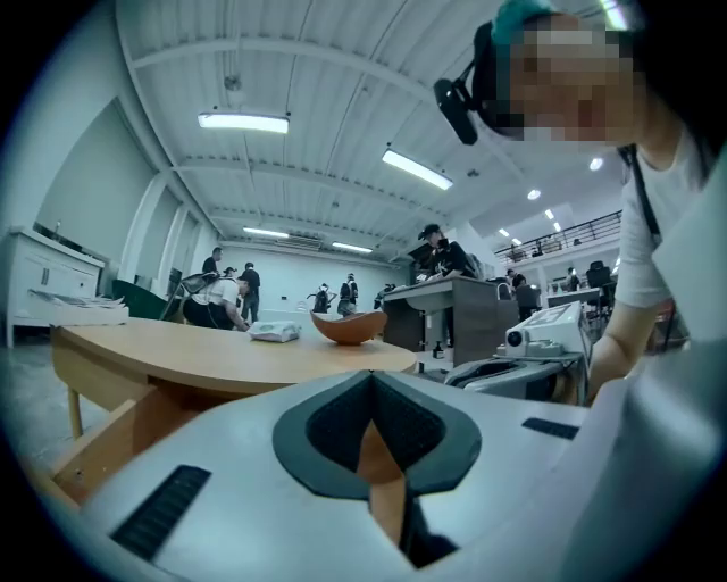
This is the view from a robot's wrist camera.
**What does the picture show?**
A gripper's view of a wooden table with a bowl and a white package on it, in a big bright room where several people are working.

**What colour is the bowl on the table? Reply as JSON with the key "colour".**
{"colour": "brown"}

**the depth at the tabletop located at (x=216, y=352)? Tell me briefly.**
The depth is 0.24 m.

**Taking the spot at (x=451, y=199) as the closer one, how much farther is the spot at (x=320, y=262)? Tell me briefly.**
Just about 2.12 m.

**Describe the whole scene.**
A fisheye view shows a large white room with a beamed ceiling and bright strip lights. In front is a wooden table holding a bowl, a white soft package and some papers, with a gripper at the bottom of the view. A person with a blurred face and a white shirt leans in at the right, and several other people are in the background.

